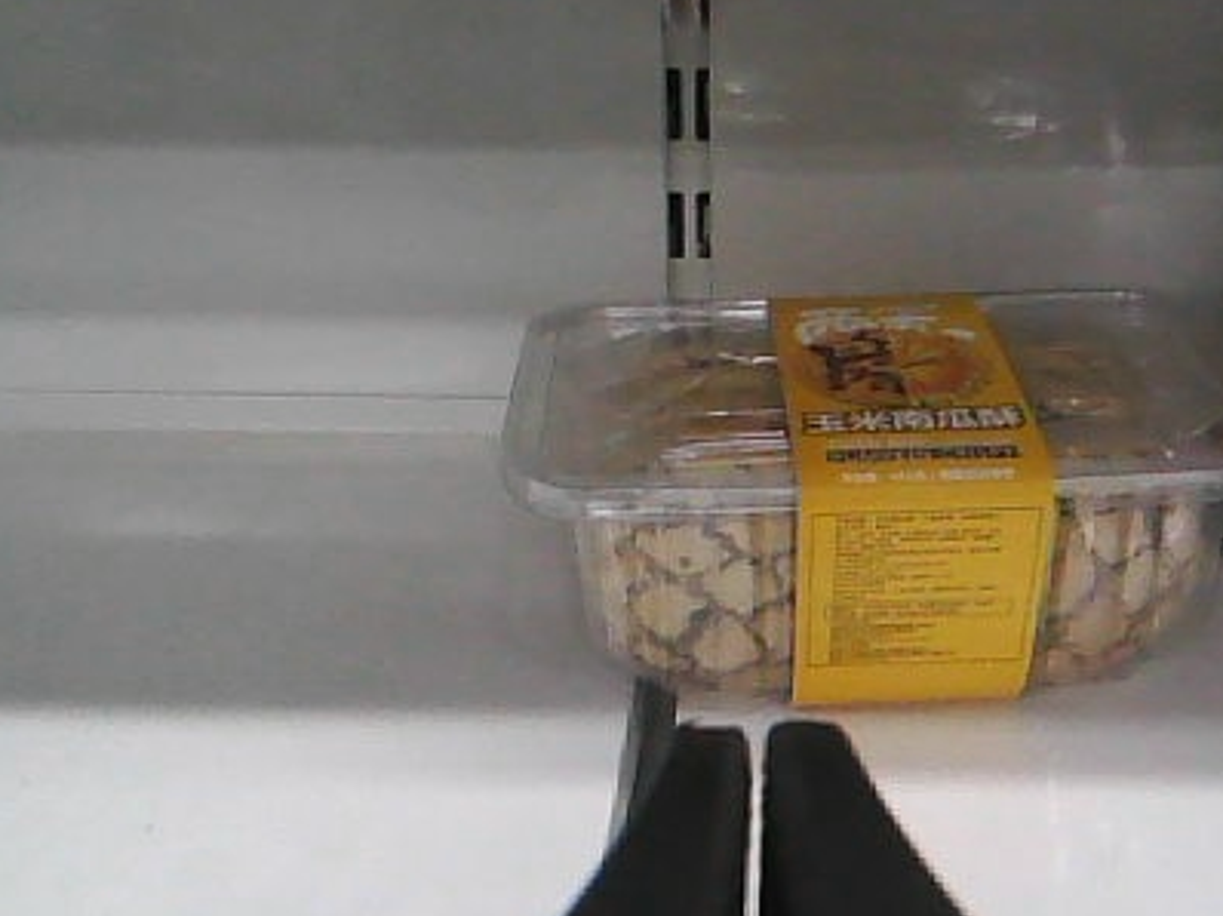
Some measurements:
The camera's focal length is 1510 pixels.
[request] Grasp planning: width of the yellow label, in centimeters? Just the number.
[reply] 7.0
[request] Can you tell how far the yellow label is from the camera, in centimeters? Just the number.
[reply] 43.3
